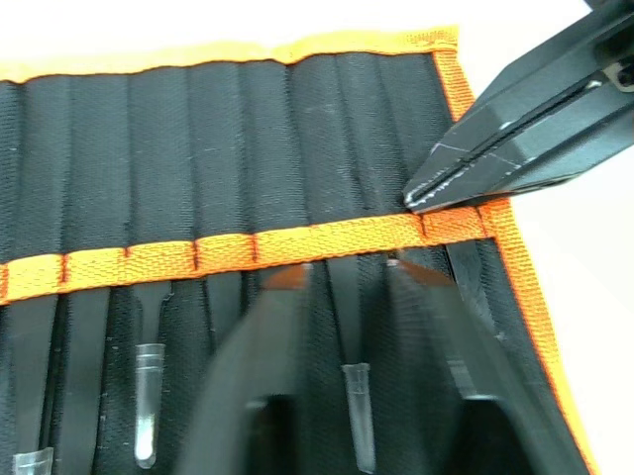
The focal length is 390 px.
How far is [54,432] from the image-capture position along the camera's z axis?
0.086 meters

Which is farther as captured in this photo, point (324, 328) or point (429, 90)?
point (429, 90)

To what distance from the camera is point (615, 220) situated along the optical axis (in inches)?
4.71

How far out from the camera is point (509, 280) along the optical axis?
10.2cm

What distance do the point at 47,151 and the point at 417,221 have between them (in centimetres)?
10.2

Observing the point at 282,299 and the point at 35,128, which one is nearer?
the point at 282,299

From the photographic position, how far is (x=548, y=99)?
92 mm

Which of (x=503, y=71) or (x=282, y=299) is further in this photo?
(x=503, y=71)

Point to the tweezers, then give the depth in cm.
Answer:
[352, 397], 9.0 cm

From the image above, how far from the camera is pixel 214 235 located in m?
0.102

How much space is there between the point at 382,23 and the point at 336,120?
51mm

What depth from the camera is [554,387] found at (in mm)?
103

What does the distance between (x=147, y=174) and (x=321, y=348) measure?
0.066 meters

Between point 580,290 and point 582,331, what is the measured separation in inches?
0.46

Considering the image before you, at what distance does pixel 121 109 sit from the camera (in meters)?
0.111

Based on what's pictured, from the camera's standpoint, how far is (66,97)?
4.33 inches

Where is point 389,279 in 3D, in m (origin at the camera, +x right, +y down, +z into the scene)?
(0.017, 0.010, 0.094)

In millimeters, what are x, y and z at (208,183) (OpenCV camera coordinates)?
(-30, -14, 106)
